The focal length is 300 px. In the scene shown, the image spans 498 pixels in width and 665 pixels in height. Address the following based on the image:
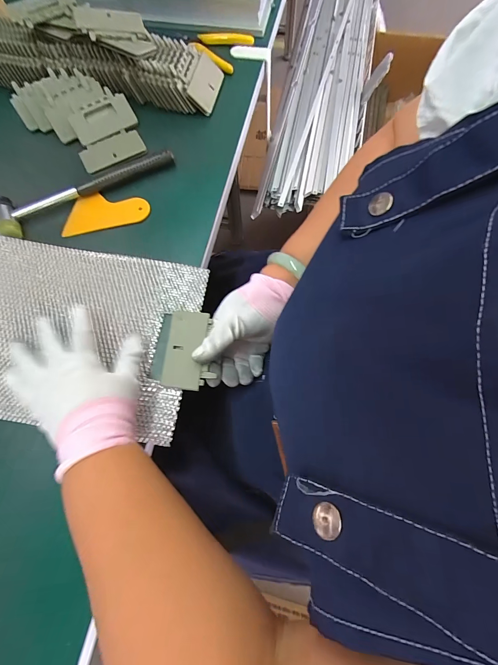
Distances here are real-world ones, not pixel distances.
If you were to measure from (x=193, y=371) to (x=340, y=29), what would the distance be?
0.853 metres

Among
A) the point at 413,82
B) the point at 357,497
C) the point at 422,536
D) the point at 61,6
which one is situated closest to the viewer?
the point at 422,536

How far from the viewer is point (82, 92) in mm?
420

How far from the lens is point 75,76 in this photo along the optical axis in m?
0.424

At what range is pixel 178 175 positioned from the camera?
432mm

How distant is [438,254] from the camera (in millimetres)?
146

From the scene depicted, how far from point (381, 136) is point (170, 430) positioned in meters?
0.369

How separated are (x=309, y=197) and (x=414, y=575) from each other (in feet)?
1.948

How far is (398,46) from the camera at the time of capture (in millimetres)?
782

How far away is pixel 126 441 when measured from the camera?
0.249 metres

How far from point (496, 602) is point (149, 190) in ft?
1.579

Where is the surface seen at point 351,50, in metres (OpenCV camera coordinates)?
(0.230, -0.635, 0.686)

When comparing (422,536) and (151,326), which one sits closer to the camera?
(422,536)

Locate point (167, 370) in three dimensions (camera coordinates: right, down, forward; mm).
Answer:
(-87, 40, 323)

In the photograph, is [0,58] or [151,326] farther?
[0,58]

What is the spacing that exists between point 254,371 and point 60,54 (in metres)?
0.509

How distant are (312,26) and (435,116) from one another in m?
0.731

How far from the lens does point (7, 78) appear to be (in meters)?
0.457

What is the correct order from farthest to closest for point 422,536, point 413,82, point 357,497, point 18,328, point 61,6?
point 413,82 > point 61,6 > point 18,328 > point 357,497 > point 422,536

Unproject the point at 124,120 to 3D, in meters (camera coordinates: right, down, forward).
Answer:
(-0.178, -0.304, 0.436)

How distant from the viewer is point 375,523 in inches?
4.89

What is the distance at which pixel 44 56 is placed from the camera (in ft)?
1.385

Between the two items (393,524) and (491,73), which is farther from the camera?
(491,73)
